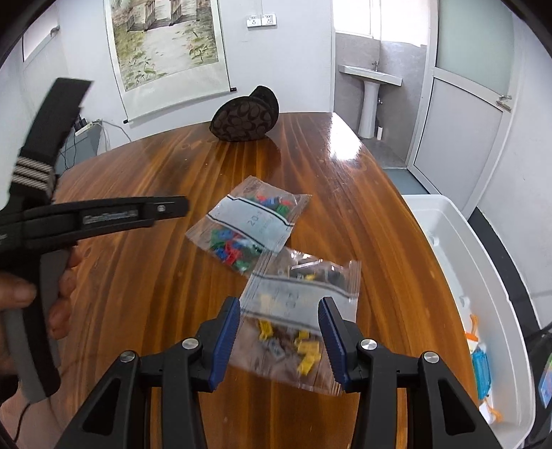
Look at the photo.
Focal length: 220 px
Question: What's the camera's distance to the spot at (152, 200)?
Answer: 4.5 inches

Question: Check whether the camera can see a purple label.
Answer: nope

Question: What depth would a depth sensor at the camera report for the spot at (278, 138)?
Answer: 16.0 inches

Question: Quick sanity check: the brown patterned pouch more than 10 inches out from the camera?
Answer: yep

